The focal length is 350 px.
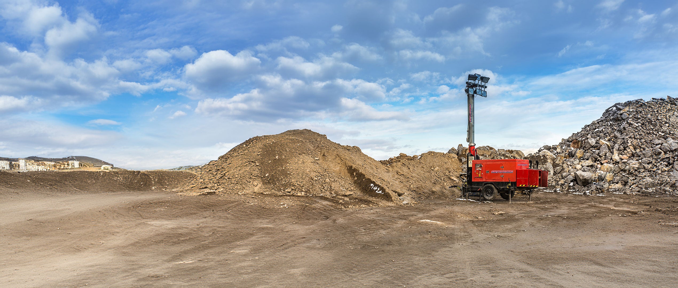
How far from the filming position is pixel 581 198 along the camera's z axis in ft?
68.2

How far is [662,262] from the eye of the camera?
7.65 m

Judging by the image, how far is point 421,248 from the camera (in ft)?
30.1

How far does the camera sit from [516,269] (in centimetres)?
720

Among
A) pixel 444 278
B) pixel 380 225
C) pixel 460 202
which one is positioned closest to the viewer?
pixel 444 278

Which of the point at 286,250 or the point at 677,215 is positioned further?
the point at 677,215

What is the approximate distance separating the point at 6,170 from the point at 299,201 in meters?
28.9

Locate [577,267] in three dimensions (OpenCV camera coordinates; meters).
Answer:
(5.07, 2.63, 7.34)

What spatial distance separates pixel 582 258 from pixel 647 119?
28.4 m

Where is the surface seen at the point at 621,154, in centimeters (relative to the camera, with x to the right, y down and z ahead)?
(2100, 80, 2569)

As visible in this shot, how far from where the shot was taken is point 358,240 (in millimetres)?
10336

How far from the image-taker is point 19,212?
51.3 feet

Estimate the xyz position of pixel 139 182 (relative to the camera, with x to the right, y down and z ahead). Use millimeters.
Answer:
(-17072, 3277, 29547)

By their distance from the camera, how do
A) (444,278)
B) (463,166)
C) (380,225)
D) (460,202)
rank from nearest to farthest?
(444,278), (380,225), (460,202), (463,166)

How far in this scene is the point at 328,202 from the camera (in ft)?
60.5

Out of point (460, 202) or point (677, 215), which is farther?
point (460, 202)

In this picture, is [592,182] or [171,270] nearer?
[171,270]

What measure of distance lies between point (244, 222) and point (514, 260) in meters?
9.79

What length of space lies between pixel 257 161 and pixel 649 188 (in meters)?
24.4

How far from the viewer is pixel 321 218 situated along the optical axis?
14742 millimetres

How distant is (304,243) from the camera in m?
10.1

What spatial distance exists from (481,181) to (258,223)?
13.8 m

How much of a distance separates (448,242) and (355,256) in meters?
3.04
